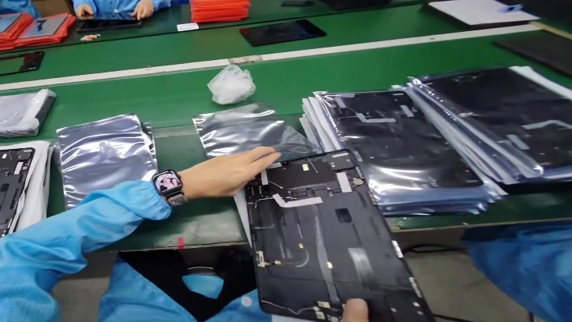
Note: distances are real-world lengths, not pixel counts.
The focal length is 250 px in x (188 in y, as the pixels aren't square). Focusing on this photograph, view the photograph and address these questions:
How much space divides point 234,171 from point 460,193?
0.36 m

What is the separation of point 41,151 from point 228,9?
91.0 cm

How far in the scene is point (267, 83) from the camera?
791 mm

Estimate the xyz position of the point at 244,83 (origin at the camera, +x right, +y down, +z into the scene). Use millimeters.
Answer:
(-86, -242, 589)

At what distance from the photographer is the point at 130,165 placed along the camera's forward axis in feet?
1.41

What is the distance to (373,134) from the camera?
21.56 inches

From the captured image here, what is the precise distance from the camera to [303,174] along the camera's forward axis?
1.395 ft

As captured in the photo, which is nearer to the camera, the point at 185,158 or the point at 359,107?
the point at 185,158

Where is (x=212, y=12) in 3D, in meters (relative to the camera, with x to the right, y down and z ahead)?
(-0.238, -0.728, 0.841)

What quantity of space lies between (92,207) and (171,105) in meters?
0.42

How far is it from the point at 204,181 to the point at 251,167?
7.3cm

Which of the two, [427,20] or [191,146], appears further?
[427,20]

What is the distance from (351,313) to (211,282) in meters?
0.44

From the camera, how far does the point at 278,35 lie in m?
0.90

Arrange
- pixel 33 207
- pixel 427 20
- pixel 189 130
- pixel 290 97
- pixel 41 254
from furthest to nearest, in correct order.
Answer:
pixel 427 20 → pixel 290 97 → pixel 189 130 → pixel 33 207 → pixel 41 254

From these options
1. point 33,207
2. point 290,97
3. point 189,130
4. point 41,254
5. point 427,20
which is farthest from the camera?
point 427,20

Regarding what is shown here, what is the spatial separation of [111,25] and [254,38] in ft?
2.09

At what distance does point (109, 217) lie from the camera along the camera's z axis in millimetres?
265

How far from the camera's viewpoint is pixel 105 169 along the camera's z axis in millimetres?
411

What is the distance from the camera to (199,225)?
457 millimetres

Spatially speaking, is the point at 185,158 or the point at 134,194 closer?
the point at 134,194

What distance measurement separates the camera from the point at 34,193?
34.3cm

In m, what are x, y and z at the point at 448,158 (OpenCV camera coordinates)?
(0.246, -0.010, 0.559)
